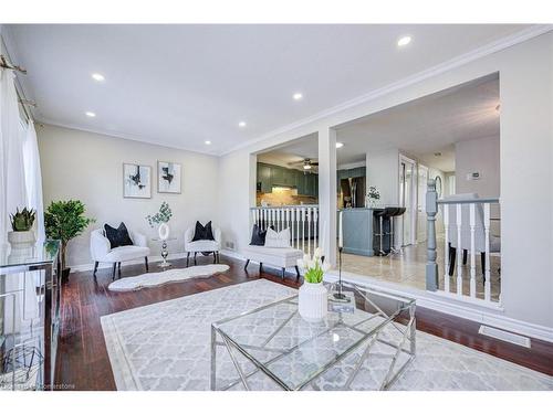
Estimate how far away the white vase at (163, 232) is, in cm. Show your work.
Edges: (163, 223), (163, 240)
True size ≈ 33.5 cm
Size in pixels = 240 − 223 = 17 px
Focal length ≈ 230 px
Distance = focal length × true size / size in pixels = 230 × 33.5 / 17 = 453.2 cm
